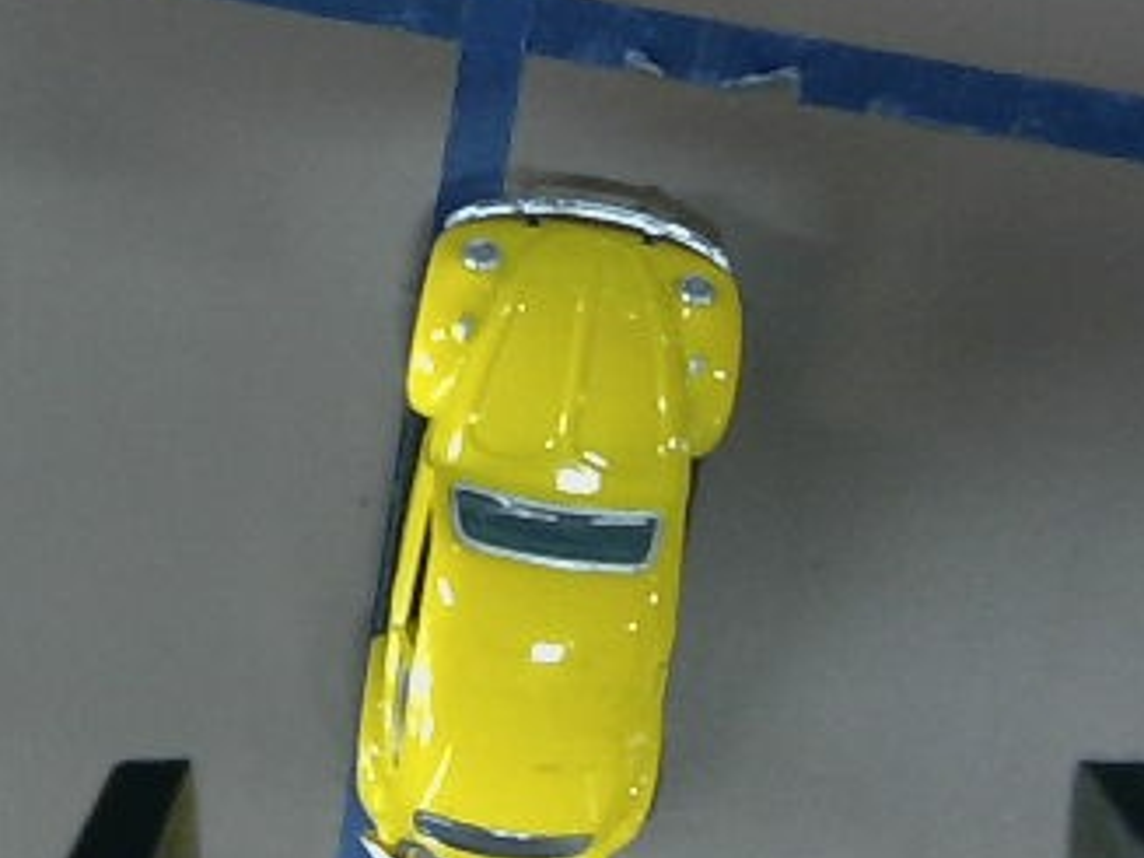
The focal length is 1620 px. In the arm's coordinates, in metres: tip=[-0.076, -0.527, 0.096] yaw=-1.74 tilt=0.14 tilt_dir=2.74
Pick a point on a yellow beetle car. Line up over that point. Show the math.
Yellow beetle car: at (572, 383)
Spot straight below the gripper: (605, 550)
Offset right in the picture ≈ -0.004 m
Offset up in the picture ≈ 0.022 m
Picture right, in the arm's axes = (cos(yaw), sin(yaw)) = (cos(-1.74), sin(-1.74)) = (-0.168, -0.986)
Picture up, in the arm's axes = (-sin(yaw), cos(yaw)) = (0.986, -0.168)
Move = offset right × picture right + offset up × picture up = -0.004 × (-0.168, -0.986) + 0.022 × (0.986, -0.168) = (0.022, 0.000) m
Goal = tip + move = (-0.076, -0.527) + (0.022, 0.000) = (-0.054, -0.527) m
Length of the move = √(0.022² + 0.000²) = 0.022 m
Lined up before the move (within 0.02 m)? 0.022 ≥ 0.02, so no
